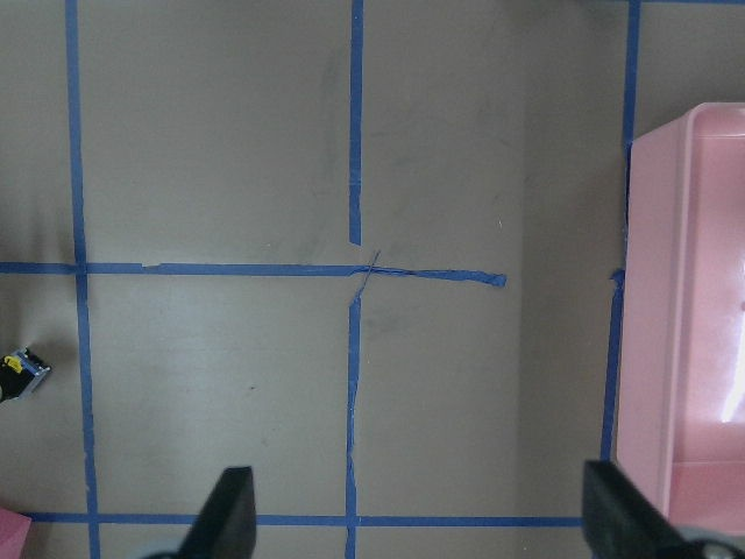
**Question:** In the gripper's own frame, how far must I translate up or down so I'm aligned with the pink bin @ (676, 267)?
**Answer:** 4.4 centimetres up

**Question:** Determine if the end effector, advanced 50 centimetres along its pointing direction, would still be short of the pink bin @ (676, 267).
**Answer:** No

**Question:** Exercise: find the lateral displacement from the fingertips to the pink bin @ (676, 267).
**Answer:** 20.2 centimetres to the right

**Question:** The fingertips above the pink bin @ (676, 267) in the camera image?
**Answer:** No

